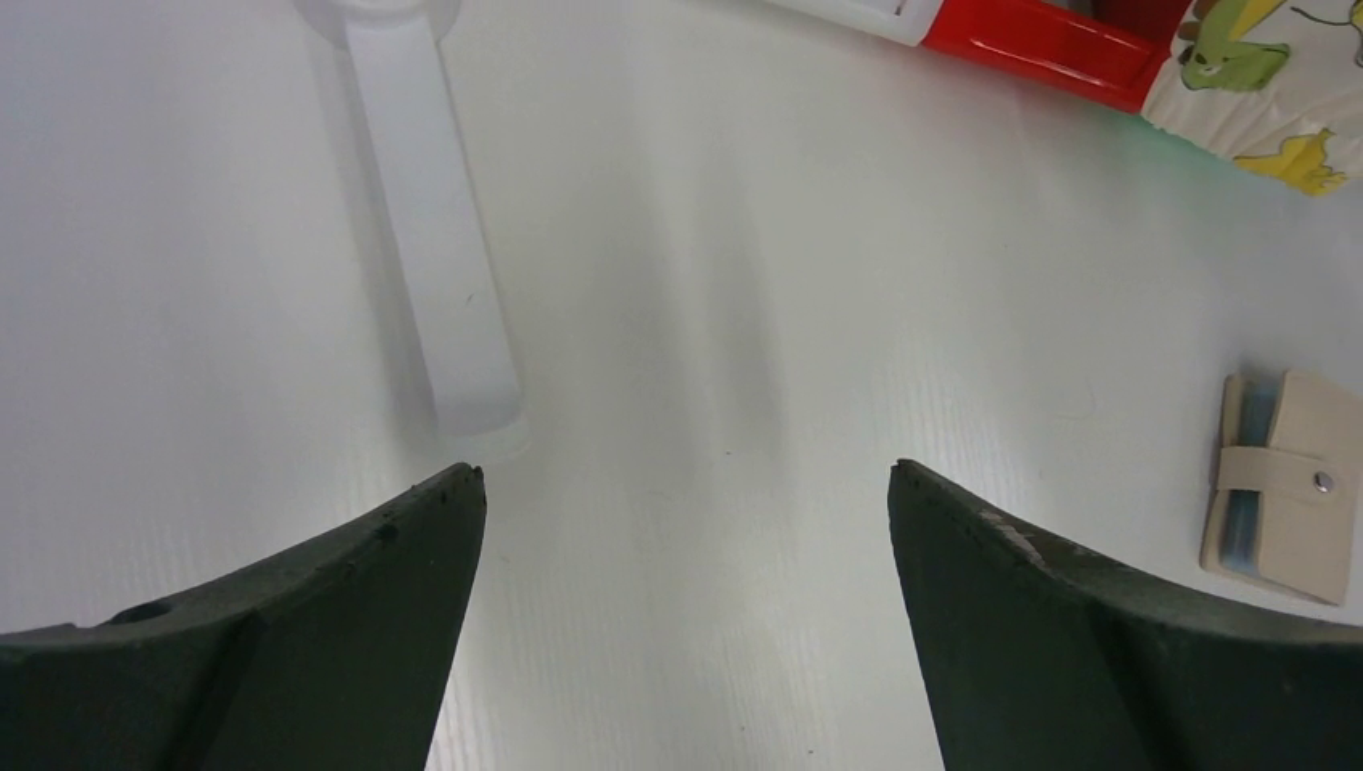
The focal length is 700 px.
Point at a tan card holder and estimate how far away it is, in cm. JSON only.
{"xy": [1280, 521], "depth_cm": 33.1}
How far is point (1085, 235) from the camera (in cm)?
34.0
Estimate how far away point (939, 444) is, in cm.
30.9
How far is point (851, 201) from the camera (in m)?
0.31
